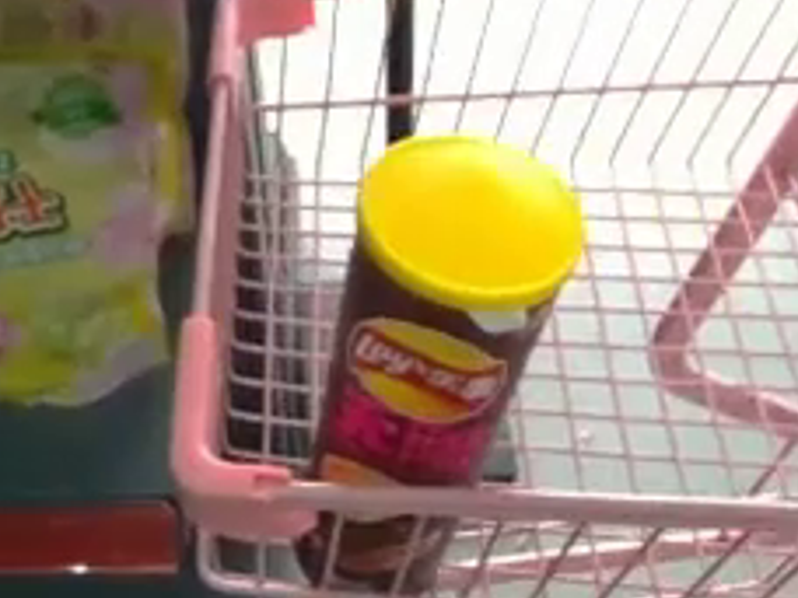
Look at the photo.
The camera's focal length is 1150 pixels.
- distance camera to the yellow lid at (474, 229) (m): 0.33
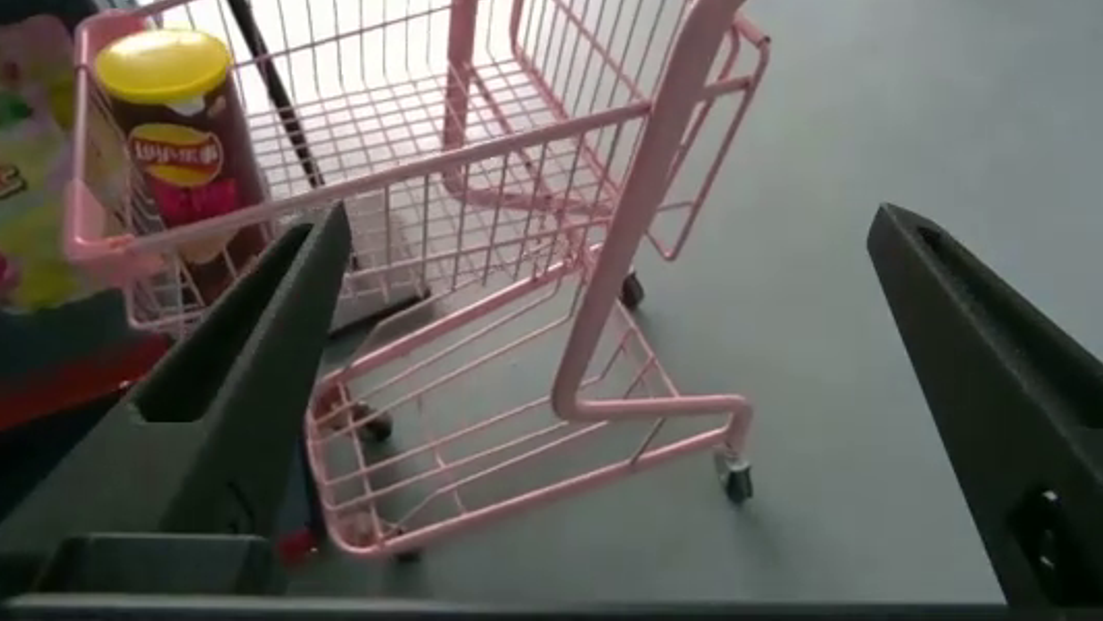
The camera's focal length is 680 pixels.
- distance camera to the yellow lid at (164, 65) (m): 0.37
